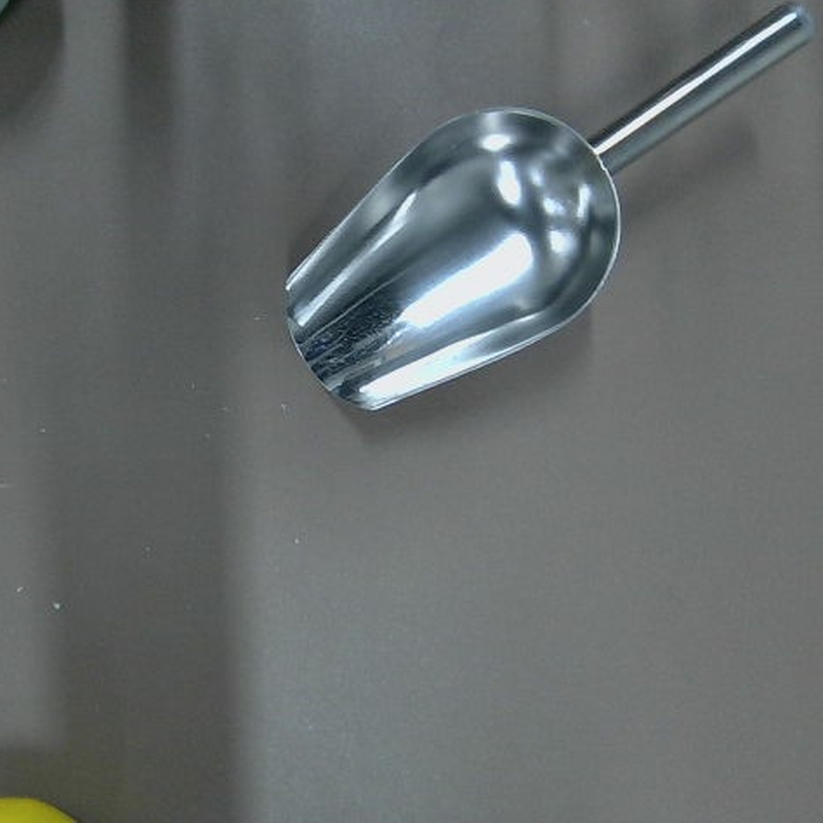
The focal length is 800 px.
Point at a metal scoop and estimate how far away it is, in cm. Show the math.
Pixel: (481, 242)
Edge pixels: (318, 376), (712, 53)
Size in pixels = √((712 − 318)² + (376 − 53)²) = 509 px
Physical size ≈ 20.8 cm
Distance = focal length × physical size ÷ size in pixels = 800 × 20.8 ÷ 509 = 32.7 cm
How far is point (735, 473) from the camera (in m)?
0.37
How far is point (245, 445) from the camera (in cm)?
38.0
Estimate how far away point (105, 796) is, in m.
0.38
